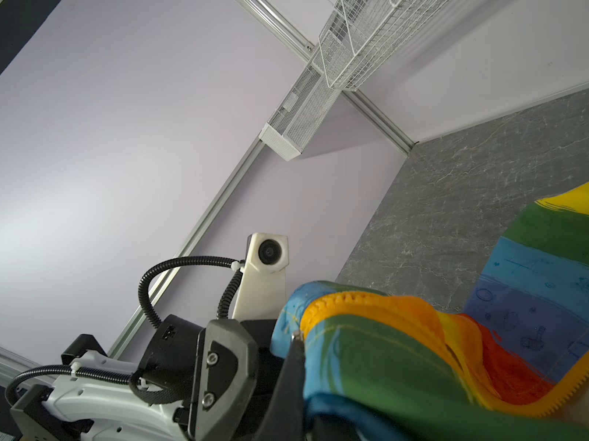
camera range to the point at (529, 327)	233 millimeters.
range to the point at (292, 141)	570 millimeters.
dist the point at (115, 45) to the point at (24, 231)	477 millimeters.
